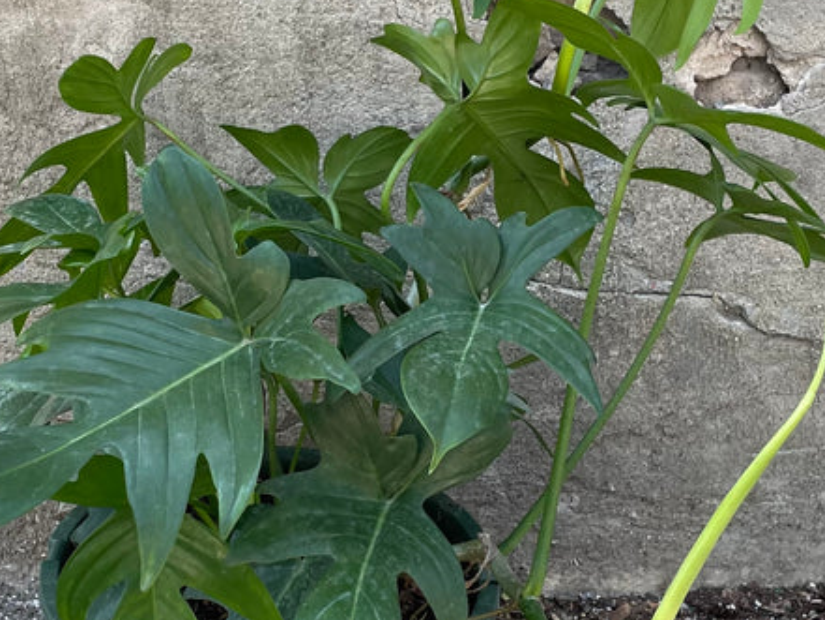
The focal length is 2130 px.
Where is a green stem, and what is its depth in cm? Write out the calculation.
Pixel: (571, 394)
Edges: (530, 592), (650, 117)
Size in the image = sqrt((650 - 530)**2 + (592 - 117)**2) = 490 px
True size ~ 30.1 cm
Distance = focal length * true size / size in the image = 2130 * 30.1 / 490 = 130.8 cm
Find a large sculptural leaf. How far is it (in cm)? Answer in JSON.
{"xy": [118, 414], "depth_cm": 101.0}
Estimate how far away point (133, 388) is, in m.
1.02
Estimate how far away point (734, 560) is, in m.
1.63
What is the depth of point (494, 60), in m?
1.23
